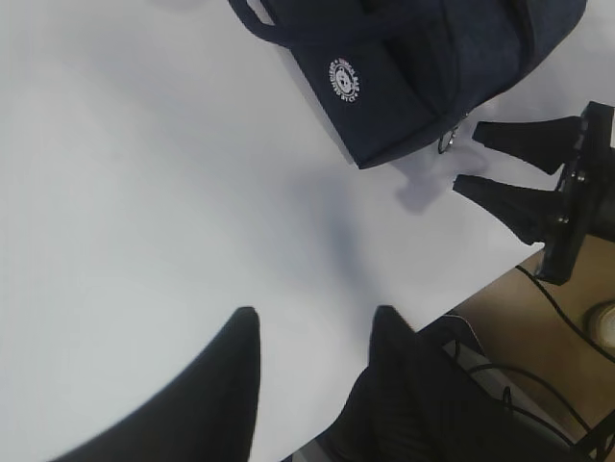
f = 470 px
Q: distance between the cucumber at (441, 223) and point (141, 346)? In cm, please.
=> No cucumber visible.
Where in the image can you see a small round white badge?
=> (345, 78)
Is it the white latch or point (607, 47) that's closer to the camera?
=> White latch not visible.
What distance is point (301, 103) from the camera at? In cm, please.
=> 43.8
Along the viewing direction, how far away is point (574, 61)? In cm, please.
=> 50.2
